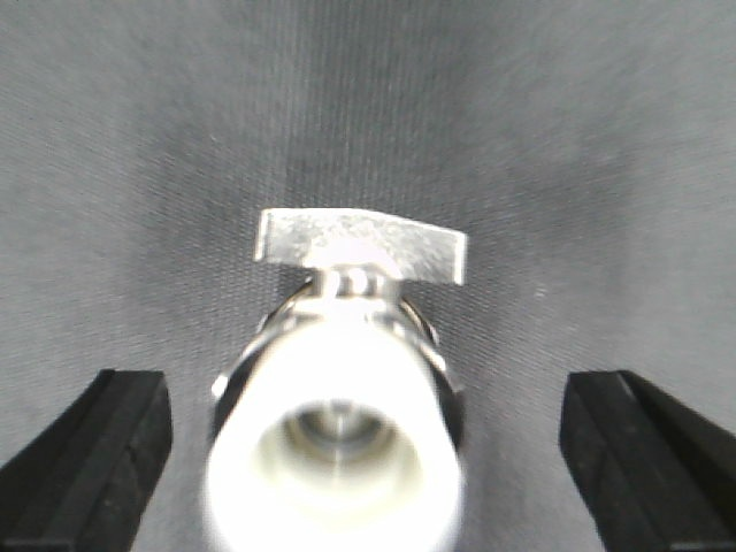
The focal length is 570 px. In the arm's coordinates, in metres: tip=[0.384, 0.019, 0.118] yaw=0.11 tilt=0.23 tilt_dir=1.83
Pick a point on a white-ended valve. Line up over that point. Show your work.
White-ended valve: pixel (336, 459)
Where the gripper would land: (366, 399)
Offset right in the picture ≈ -0.007 m
Offset up in the picture ≈ -0.020 m
Picture right, in the arm's axes = (cos(yaw), sin(yaw)) = (cos(0.11), sin(0.11)) = (0.994, 0.110)
Picture up, in the arm's axes = (-sin(yaw), cos(yaw)) = (-0.110, 0.994)
Move = offset right × picture right + offset up × picture up = -0.007 × (0.994, 0.110) + (-0.020) × (-0.110, 0.994) = (-0.005, -0.021) m
Goal = tip + move = (0.384, 0.019) + (-0.005, -0.021) = (0.379, -0.002) m
Length of the move = √((-0.005)² + (-0.021)²) = 0.022 m
Lined up already (within 0.02 m)? 0.022 ≥ 0.02, so no
